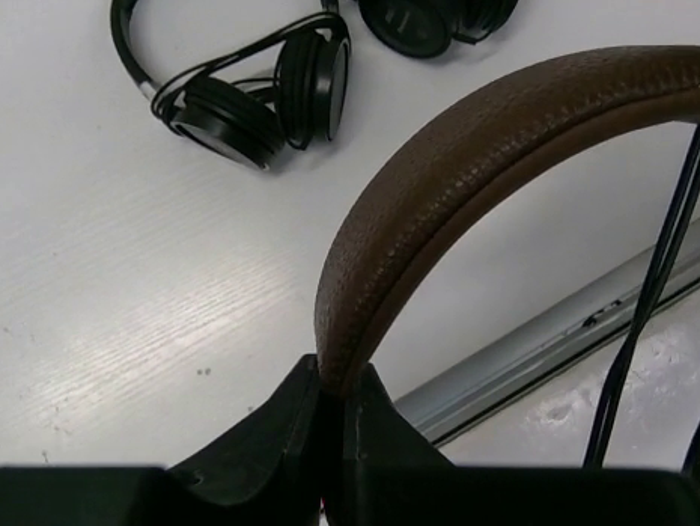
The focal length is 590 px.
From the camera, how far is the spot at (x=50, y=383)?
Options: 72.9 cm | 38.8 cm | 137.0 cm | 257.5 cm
38.8 cm
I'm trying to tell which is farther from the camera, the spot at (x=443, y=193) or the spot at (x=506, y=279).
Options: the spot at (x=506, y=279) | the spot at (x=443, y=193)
the spot at (x=506, y=279)
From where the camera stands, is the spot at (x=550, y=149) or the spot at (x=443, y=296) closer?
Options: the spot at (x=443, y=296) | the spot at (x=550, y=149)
the spot at (x=550, y=149)
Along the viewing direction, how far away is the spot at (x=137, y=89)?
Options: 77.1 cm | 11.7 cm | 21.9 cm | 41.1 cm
41.1 cm
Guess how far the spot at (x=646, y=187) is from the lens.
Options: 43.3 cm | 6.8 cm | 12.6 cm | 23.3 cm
43.3 cm
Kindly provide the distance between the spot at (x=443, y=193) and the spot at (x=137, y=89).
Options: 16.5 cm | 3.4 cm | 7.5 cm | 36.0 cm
36.0 cm
